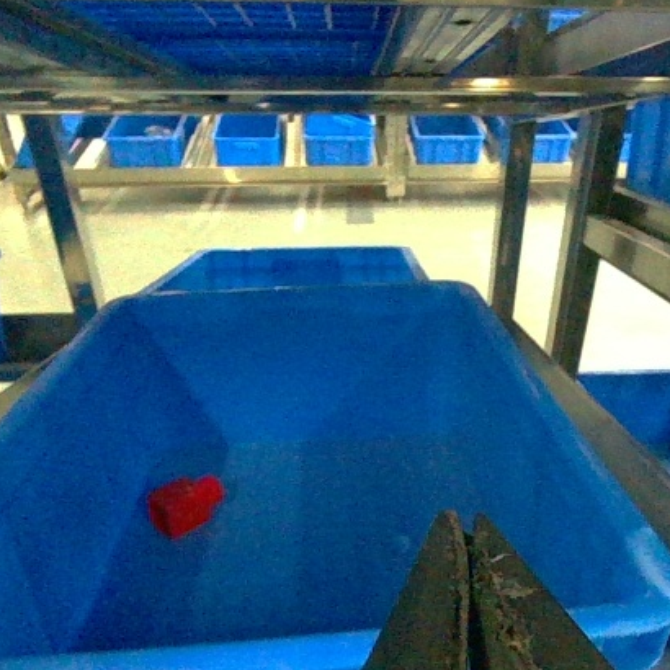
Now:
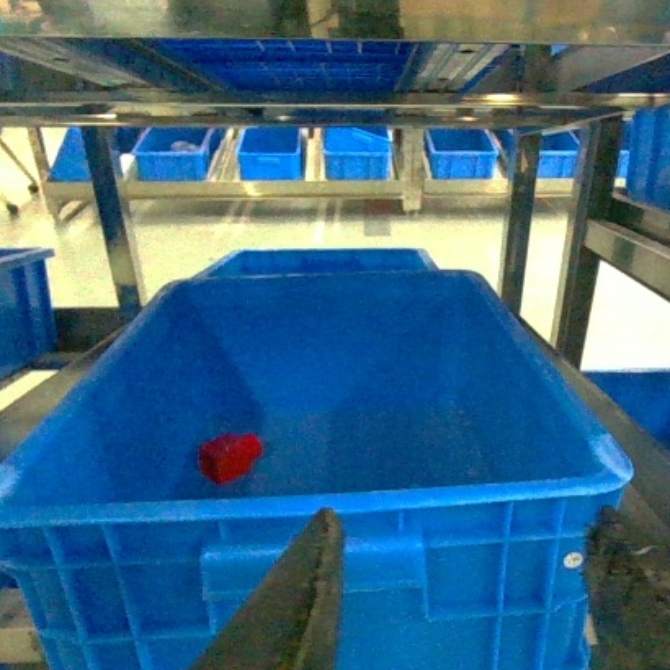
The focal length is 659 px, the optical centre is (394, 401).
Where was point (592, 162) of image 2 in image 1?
[593, 154]
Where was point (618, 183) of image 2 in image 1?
[619, 174]
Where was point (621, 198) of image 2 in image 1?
[623, 191]
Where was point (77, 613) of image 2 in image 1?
out of view
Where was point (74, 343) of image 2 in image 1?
[27, 352]
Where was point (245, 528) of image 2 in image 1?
out of view
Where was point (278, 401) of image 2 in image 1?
[245, 430]
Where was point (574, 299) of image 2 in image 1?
[572, 302]
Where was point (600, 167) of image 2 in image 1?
[601, 158]
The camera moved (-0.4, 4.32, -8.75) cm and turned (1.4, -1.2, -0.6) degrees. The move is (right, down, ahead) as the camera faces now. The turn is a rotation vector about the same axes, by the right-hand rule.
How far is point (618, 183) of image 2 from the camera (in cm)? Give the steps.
Same point in image 1: (619, 174)
Lens distortion: small
With the camera's turn undone = (619, 174) rotated by (-1.4, 1.2, 0.6) degrees = (635, 193)
Shift in x = 635 - 618 = 17 px
Pixels from centre = 635 - 394 = 241 px
Depth = (focal length × move right - pixels from centre × move ahead) / shift = (659 × (-0.4) - 241 × (-8.75)) / 17 = (-263.6 - (-2108.75)) / 17 = 1845.15 / 17 = 108.5 cm
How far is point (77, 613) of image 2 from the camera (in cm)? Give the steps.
Same point in image 1: out of view, so can't triangulate
Depth ≈ 32.1 cm
